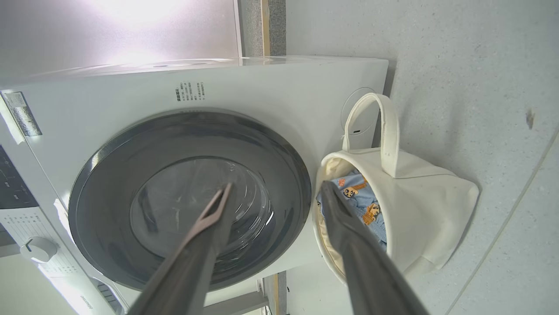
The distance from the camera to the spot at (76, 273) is 47.0 centimetres.
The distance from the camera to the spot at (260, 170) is 47.4 centimetres.
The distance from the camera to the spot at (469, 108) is 37.6 centimetres.
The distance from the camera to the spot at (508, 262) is 34.1 centimetres.
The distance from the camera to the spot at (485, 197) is 36.7 centimetres.
